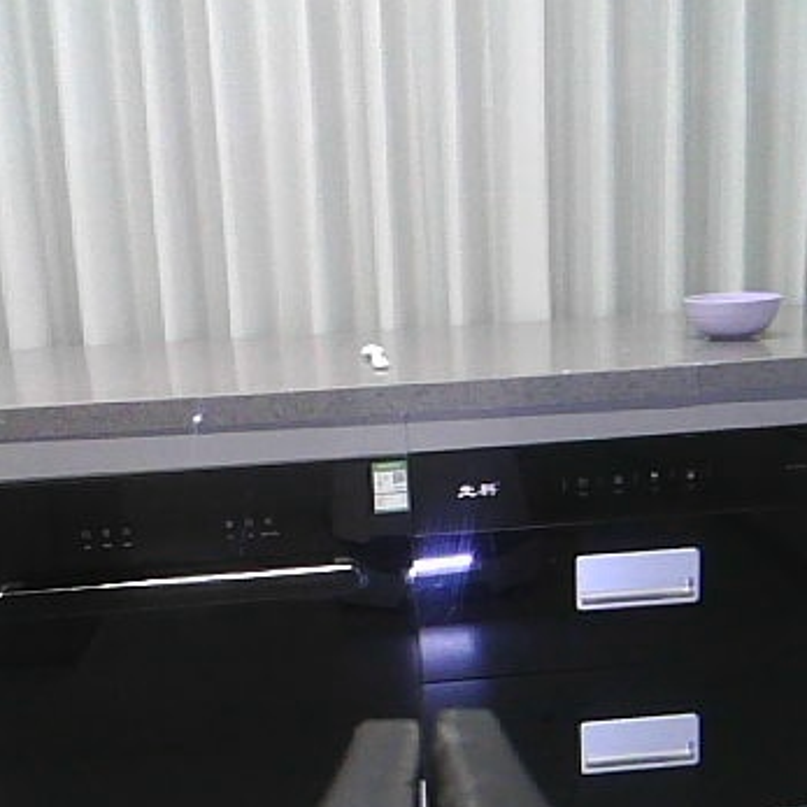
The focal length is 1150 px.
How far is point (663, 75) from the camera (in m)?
1.935
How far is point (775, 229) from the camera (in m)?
2.055
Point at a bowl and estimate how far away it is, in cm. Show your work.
Location: (719, 312)
Edge pixels: (687, 315), (775, 315)
Size in the image = 775 - 687 = 88 px
Actual size ≈ 11.7 cm
Depth = focal length · actual size / size in the image = 1150 · 11.7 / 88 = 152.9 cm
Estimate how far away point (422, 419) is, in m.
1.413
